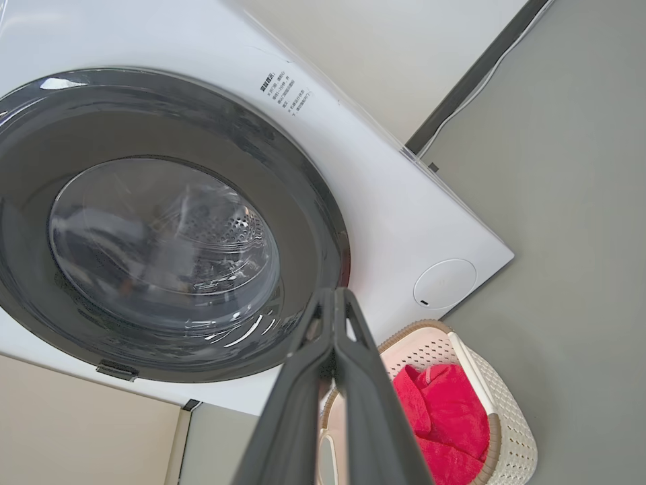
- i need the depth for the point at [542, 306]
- The point at [542, 306] sits about 47.8 cm away.
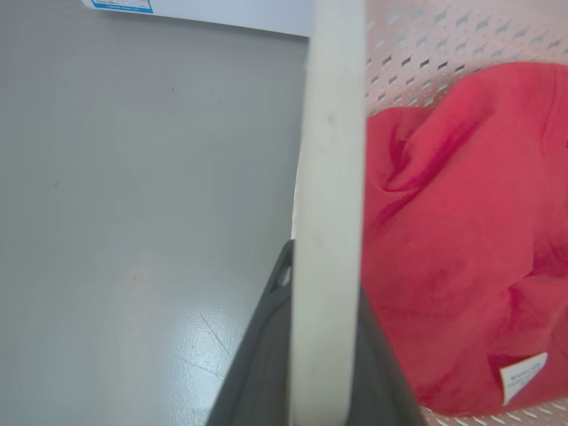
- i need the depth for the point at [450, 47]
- The point at [450, 47] sits about 14.0 cm away.
